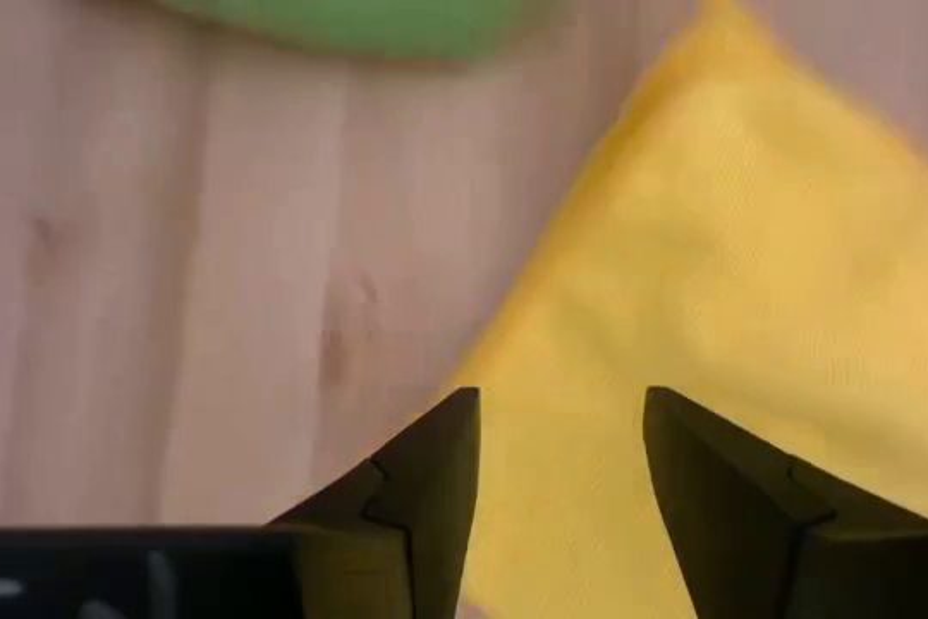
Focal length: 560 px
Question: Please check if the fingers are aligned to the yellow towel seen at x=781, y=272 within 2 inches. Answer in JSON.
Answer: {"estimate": false}

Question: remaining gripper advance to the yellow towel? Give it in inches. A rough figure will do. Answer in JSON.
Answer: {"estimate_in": 3}

